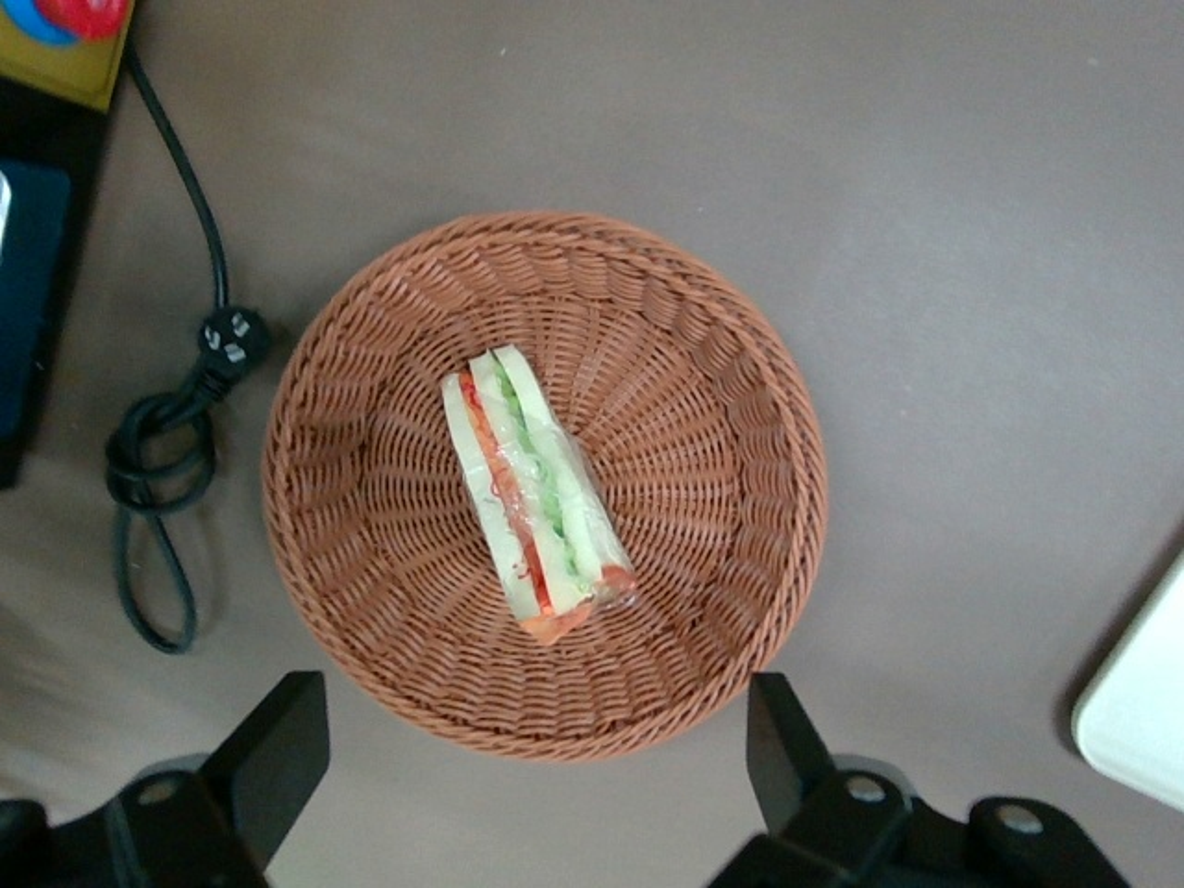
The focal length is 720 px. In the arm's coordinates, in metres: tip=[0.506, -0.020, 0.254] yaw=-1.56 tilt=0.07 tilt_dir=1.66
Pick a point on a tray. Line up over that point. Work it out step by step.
Tray: at (1142, 711)
Where the gripper would land: (594, 505)
Offset right in the picture ≈ 0.318 m
Offset up in the picture ≈ -0.146 m
Picture right, in the arm's axes = (cos(yaw), sin(yaw)) = (cos(-1.56), sin(-1.56)) = (0.011, -1.000)
Picture up, in the arm's axes = (-sin(yaw), cos(yaw)) = (1.000, 0.011)
Move = offset right × picture right + offset up × picture up = 0.318 × (0.011, -1.000) + (-0.146) × (1.000, 0.011) = (-0.143, -0.320) m
Target = tip + move = (0.506, -0.020) + (-0.143, -0.320) = (0.363, -0.340) m
Length of the move = √((-0.143)² + (-0.320)²) = 0.350 m
Lined up before the move (within 0.02 m)? 0.350 ≥ 0.02, so no
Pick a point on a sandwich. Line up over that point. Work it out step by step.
Sandwich: at (531, 493)
Where the gripper would land: (594, 505)
Offset right in the picture ≈ -0.028 m
Offset up in the picture ≈ 0.006 m
Picture right, in the arm's axes = (cos(yaw), sin(yaw)) = (cos(-1.56), sin(-1.56)) = (0.011, -1.000)
Picture up, in the arm's axes = (-sin(yaw), cos(yaw)) = (1.000, 0.011)
Move = offset right × picture right + offset up × picture up = -0.028 × (0.011, -1.000) + 0.006 × (1.000, 0.011) = (0.006, 0.028) m
Target = tip + move = (0.506, -0.020) + (0.006, 0.028) = (0.512, 0.008) m
Length of the move = √(0.006² + 0.028²) = 0.029 m
Lined up before the move (within 0.02 m)? 0.029 ≥ 0.02, so no
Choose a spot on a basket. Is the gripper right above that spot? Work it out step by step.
Basket: at (715, 370)
Where the gripper would land: (594, 505)
Offset right in the picture ≈ 0.061 m
Offset up in the picture ≈ 0.056 m
Picture right, in the arm's axes = (cos(yaw), sin(yaw)) = (cos(-1.56), sin(-1.56)) = (0.011, -1.000)
Picture up, in the arm's axes = (-sin(yaw), cos(yaw)) = (1.000, 0.011)
Move = offset right × picture right + offset up × picture up = 0.061 × (0.011, -1.000) + 0.056 × (1.000, 0.011) = (0.057, -0.060) m
Target = tip + move = (0.506, -0.020) + (0.057, -0.060) = (0.563, -0.080) m
Length of the move = √(0.057² + (-0.060)²) = 0.083 m
Lined up (within 0.02 m)? 0.083 ≥ 0.02, so no
